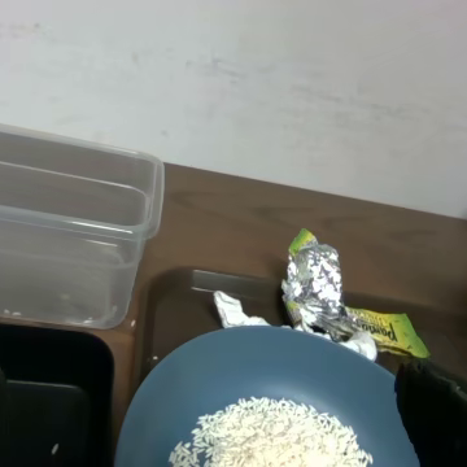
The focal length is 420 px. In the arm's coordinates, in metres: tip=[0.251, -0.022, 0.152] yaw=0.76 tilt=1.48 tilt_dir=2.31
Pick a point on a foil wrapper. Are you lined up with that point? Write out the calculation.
Foil wrapper: at (314, 300)
Spot straight below the gripper: below the picture
Offset right in the picture ≈ 0.134 m
Offset up in the picture ≈ 0.215 m
Picture right, in the arm's axes = (cos(yaw), sin(yaw)) = (cos(0.76), sin(0.76)) = (0.725, 0.689)
Picture up, in the arm's axes = (-sin(yaw), cos(yaw)) = (-0.689, 0.725)
Move = offset right · picture right + offset up · picture up = 0.134 · (0.725, 0.689) + 0.215 · (-0.689, 0.725) = (-0.051, 0.248) m
New position = tip + move = (0.251, -0.022) + (-0.051, 0.248) = (0.200, 0.226) m
Distance to move = √((-0.051)² + 0.248²) = 0.253 m
Lined up (within 0.02 m)? 0.253 ≥ 0.02, so no
